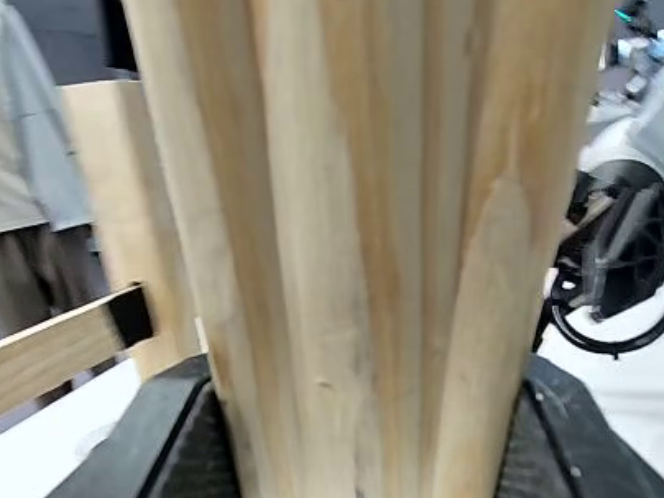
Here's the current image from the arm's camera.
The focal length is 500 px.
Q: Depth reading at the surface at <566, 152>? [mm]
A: Its depth is about 63 mm.
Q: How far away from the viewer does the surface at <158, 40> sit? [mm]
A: 64 mm or so.
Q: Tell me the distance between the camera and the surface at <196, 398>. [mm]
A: That's 69 mm.
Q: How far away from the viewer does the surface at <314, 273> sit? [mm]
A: Roughly 65 mm from the viewpoint.
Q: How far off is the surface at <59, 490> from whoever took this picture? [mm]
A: That's 61 mm.
